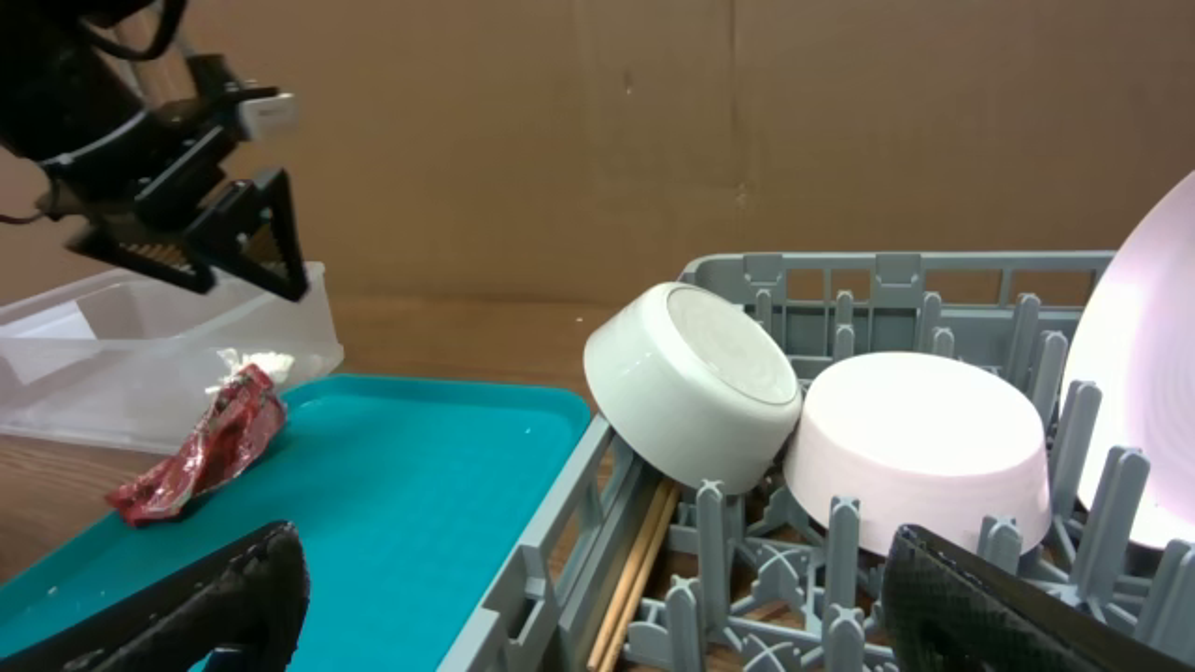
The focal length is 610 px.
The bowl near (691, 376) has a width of 0.099 m.
